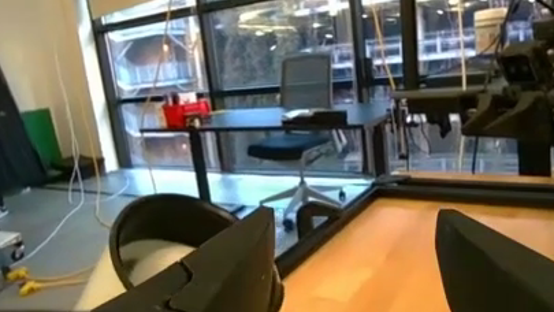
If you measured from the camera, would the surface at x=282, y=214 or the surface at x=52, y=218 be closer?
surface at x=282, y=214
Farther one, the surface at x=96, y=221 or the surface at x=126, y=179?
surface at x=126, y=179
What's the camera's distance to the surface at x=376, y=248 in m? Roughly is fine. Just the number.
0.6
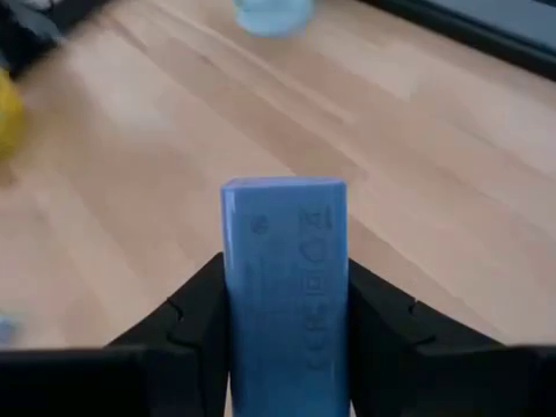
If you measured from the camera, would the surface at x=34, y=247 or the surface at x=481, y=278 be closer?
surface at x=481, y=278
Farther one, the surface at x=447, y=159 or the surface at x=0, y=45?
surface at x=0, y=45
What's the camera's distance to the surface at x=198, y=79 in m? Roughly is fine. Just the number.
0.5
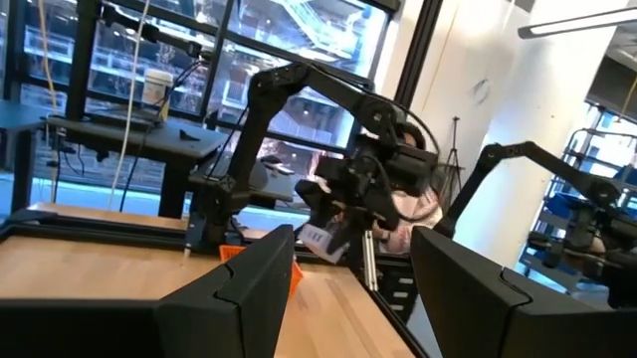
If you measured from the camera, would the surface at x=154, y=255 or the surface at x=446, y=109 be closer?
surface at x=154, y=255
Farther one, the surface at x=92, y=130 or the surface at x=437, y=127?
surface at x=437, y=127
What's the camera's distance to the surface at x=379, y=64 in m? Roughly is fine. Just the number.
3.6
